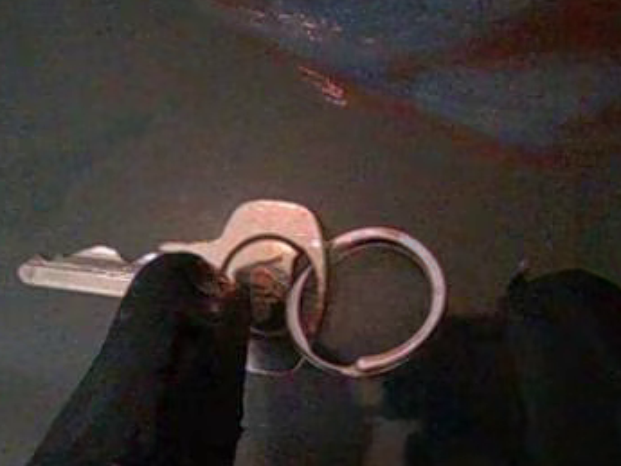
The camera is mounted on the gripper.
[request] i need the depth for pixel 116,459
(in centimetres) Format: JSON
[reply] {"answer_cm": 6.4}
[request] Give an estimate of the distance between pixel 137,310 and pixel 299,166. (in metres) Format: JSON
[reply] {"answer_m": 0.050}
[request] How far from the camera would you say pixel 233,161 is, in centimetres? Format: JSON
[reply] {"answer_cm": 12.8}
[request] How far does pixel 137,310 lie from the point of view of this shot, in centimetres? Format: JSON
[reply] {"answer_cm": 8.4}
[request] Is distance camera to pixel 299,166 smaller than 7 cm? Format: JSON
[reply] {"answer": false}
